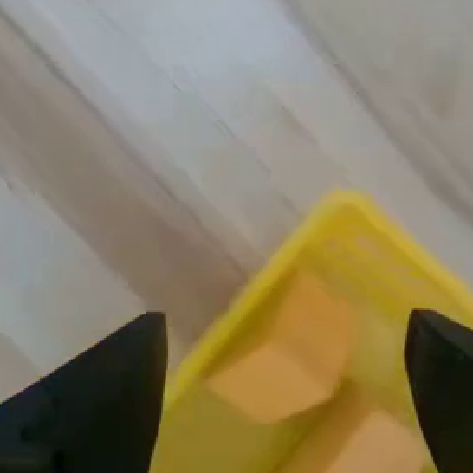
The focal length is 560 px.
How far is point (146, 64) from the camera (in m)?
0.200
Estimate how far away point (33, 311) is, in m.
0.203
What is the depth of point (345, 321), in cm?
20.7
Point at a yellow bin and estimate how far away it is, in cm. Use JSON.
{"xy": [219, 453], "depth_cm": 21.4}
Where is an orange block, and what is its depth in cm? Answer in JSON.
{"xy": [281, 376], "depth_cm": 18.8}
